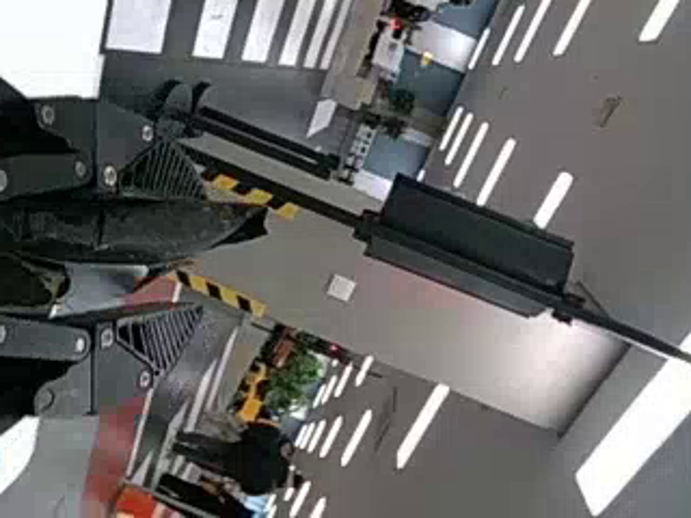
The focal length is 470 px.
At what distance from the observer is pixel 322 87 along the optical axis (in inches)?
226.96

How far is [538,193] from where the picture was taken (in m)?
4.46

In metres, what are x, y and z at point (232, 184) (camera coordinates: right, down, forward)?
(-0.554, -0.366, 2.291)

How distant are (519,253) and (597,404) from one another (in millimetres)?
1345

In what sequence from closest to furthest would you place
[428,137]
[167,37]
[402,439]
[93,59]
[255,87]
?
1. [93,59]
2. [167,37]
3. [255,87]
4. [402,439]
5. [428,137]

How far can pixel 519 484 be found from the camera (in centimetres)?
287.7

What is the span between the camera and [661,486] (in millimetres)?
1875

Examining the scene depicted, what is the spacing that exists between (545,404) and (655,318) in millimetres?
717

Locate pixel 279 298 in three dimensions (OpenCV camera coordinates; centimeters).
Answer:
(-35.3, 21.4, 251.9)

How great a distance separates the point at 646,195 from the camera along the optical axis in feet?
9.13

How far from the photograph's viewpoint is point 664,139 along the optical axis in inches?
110.79

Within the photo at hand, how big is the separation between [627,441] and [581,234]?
166.2 centimetres

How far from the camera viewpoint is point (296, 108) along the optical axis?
16.204 feet

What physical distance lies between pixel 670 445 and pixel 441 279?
4.047 feet

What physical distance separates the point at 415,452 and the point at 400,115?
7491mm

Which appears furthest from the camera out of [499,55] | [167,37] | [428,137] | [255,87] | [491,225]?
[428,137]

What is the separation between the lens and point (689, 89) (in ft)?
9.02

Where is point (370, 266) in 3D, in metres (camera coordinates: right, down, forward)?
(0.126, 0.038, 2.373)

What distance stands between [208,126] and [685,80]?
9.337 ft

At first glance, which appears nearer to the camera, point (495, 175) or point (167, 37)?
point (167, 37)

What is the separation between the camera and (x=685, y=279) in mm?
2206

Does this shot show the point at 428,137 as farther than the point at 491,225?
Yes

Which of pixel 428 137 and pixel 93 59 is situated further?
pixel 428 137
